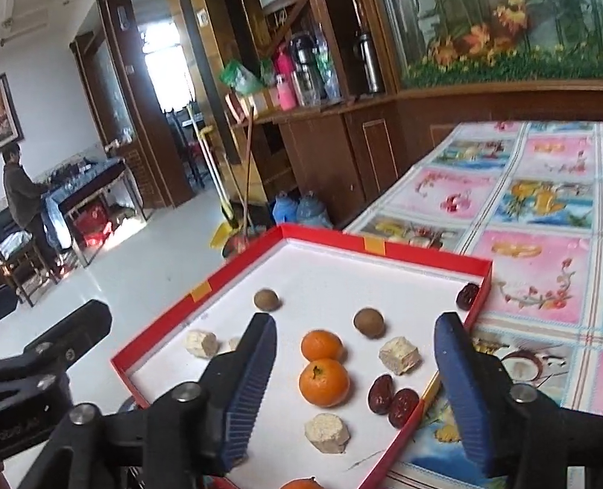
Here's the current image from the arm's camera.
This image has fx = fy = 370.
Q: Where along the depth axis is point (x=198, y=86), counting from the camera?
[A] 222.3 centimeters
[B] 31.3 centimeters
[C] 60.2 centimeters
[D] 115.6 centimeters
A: A
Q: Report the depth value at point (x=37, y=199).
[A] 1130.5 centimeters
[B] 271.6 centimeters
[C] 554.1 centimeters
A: B
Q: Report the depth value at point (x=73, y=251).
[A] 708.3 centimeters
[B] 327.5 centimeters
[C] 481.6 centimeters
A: B
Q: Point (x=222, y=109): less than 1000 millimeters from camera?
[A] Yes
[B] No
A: B
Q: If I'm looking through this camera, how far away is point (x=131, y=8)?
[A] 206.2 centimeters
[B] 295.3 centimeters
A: B
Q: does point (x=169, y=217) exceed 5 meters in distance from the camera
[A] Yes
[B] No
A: B
